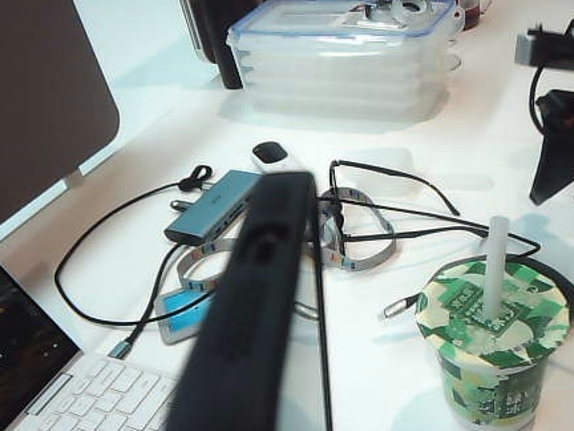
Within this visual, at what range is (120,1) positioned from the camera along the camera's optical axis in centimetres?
152.9

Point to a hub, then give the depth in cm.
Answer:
(215,206), 66.6 cm

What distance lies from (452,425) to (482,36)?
727mm

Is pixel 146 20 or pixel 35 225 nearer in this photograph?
pixel 35 225

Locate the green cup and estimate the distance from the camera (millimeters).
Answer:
(493, 345), 339 millimeters

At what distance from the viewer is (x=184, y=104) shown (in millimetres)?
952

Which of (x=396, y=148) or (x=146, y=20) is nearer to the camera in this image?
(x=396, y=148)

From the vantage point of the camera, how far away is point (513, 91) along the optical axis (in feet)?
2.58

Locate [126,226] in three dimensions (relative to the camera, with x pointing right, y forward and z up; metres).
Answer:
(-0.179, 0.701, -0.013)

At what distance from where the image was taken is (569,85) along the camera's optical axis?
2.509 ft

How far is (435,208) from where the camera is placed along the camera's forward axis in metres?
0.61

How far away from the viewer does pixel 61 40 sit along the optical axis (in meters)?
0.75

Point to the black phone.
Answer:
(245,347)

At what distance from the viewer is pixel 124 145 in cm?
87.4

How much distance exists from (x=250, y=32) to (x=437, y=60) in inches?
9.68

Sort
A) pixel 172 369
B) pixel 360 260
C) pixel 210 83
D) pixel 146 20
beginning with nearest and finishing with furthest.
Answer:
pixel 172 369
pixel 360 260
pixel 210 83
pixel 146 20

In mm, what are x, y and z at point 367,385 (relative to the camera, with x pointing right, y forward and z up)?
(61, 451, -129)

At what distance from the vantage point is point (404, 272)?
1.786ft

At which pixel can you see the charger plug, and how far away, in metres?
(399, 309), 0.495 metres

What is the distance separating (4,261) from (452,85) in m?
0.60

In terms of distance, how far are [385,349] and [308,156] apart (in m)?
0.33
